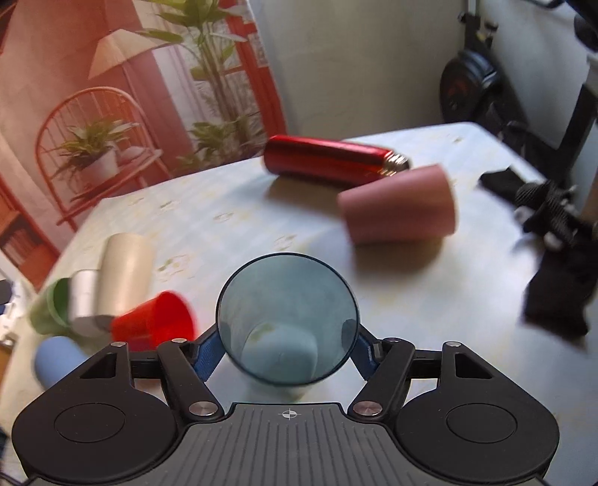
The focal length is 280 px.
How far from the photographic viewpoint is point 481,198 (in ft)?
0.989

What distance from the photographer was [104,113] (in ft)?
2.283

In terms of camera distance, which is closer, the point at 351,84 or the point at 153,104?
the point at 153,104

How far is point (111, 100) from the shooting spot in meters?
0.683

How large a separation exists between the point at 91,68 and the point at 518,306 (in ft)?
3.820

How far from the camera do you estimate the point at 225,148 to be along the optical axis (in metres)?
1.065

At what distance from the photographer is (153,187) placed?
20.54 inches

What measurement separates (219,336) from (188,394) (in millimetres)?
52

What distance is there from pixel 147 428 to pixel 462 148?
51.9 centimetres

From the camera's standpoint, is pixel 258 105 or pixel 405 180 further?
pixel 258 105

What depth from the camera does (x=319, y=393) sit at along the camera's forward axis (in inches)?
7.92

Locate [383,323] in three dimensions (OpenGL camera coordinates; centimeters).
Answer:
(7.9, -5.5, -23.1)

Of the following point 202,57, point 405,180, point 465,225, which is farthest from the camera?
point 202,57

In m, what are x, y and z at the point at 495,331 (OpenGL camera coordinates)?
(0.178, -0.063, -0.191)

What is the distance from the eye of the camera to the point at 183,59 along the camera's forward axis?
74.2cm

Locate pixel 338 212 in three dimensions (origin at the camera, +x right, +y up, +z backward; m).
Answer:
(0.056, 0.060, -0.339)

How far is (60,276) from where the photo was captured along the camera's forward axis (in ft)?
1.368

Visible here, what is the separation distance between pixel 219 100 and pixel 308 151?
2.625 feet

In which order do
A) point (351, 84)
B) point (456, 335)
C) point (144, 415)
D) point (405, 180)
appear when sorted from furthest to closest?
point (351, 84)
point (405, 180)
point (456, 335)
point (144, 415)

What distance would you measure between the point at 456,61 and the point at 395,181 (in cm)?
117.8

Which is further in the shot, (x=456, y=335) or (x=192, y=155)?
(x=192, y=155)

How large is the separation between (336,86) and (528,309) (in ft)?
4.573

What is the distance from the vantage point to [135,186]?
92.7 cm
